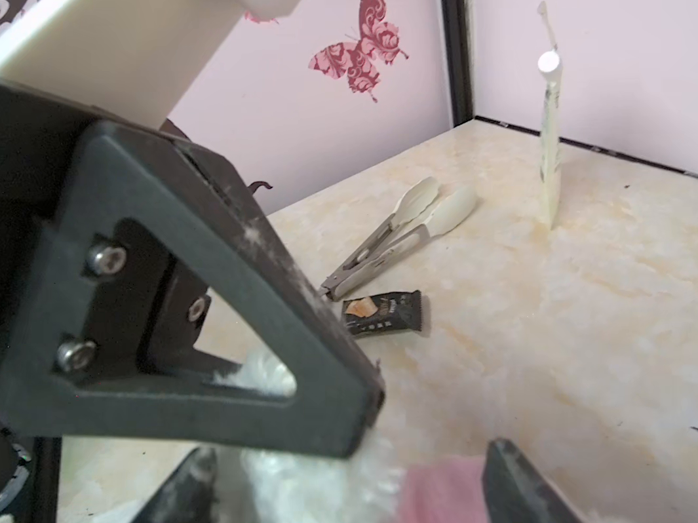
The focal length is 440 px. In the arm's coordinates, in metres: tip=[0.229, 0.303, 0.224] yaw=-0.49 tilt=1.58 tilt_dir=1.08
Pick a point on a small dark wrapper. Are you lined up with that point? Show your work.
Small dark wrapper: pixel (377, 313)
Spot straight below the gripper: (343, 464)
Offset right in the image ~ -0.004 m
Offset up in the image ~ 0.275 m
Image right, in the arm's axes = (cos(yaw), sin(yaw)) = (cos(-0.49), sin(-0.49)) = (0.882, -0.471)
Image up, in the arm's axes = (-sin(yaw), cos(yaw)) = (0.471, 0.882)
Move = offset right * image right + offset up * image up = -0.004 * (0.882, -0.471) + 0.275 * (0.471, 0.882) = (0.126, 0.244) m
New position = tip + move = (0.229, 0.303) + (0.126, 0.244) = (0.355, 0.547) m
Length of the move = sqrt(0.126**2 + 0.244**2) = 0.275 m
Lined up (within 0.02 m)? 0.275 >= 0.02, so no
